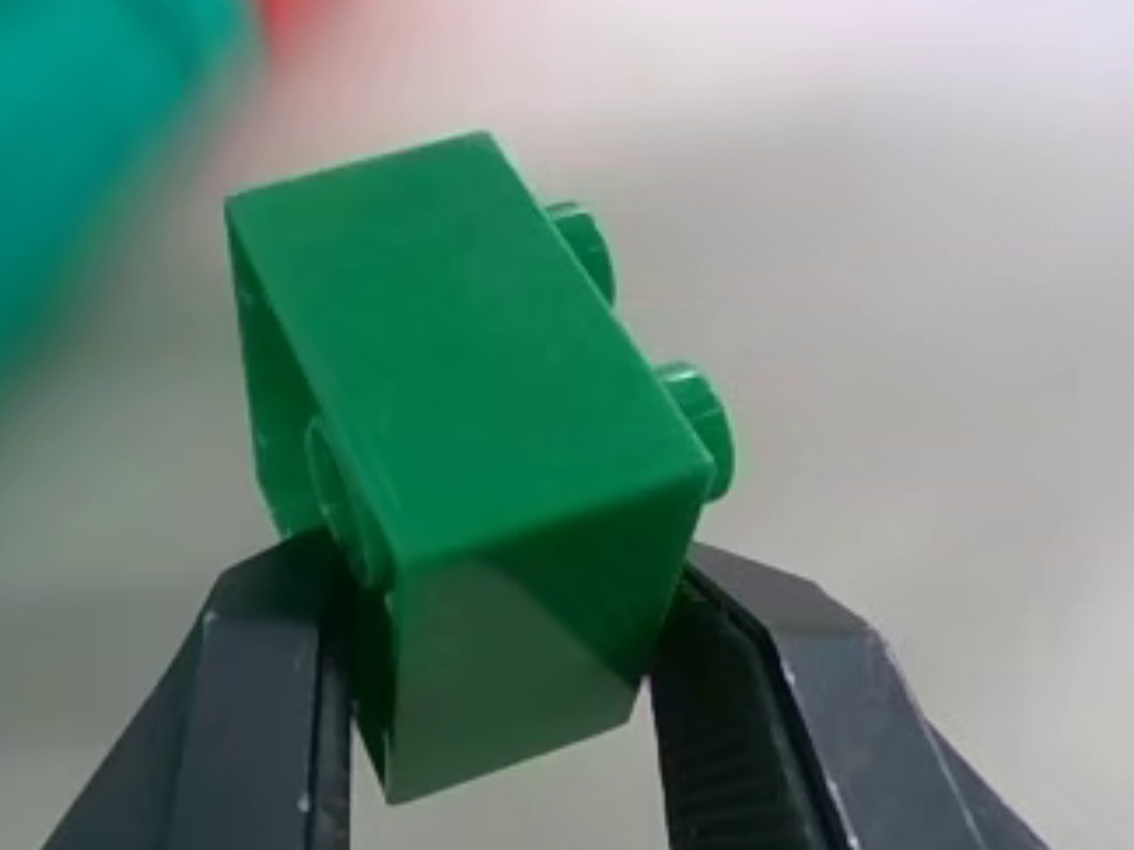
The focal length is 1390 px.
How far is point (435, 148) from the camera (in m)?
0.100
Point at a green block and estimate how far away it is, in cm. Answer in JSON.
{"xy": [470, 449], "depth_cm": 8.1}
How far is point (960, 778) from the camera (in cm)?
6.7
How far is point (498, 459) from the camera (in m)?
0.081
